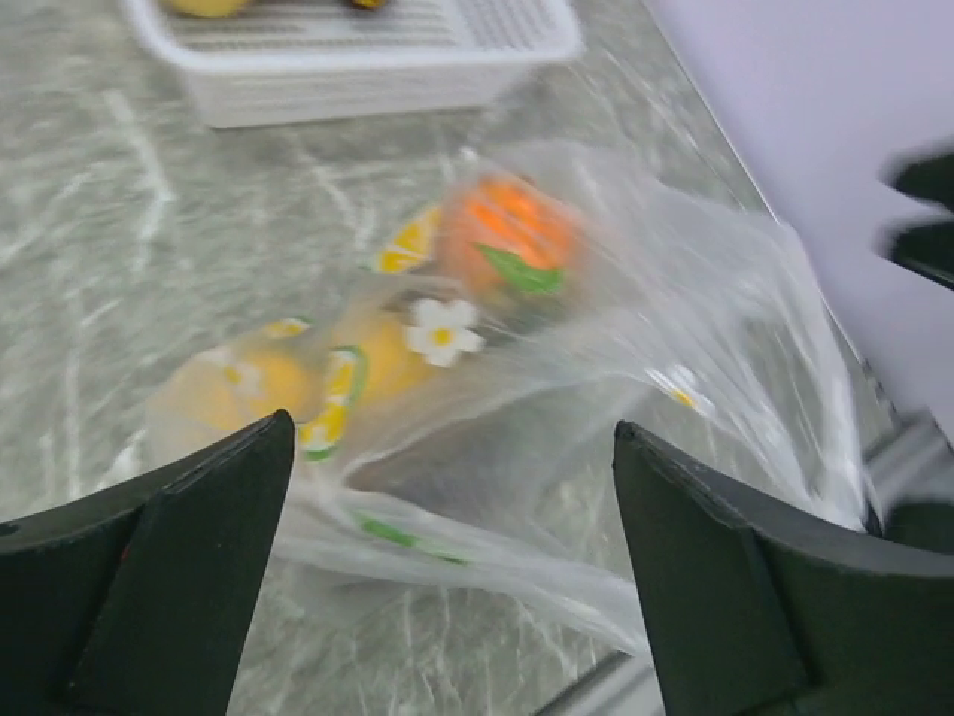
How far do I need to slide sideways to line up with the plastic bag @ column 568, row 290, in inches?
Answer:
2.2 in right
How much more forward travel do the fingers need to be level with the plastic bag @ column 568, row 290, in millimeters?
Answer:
162 mm
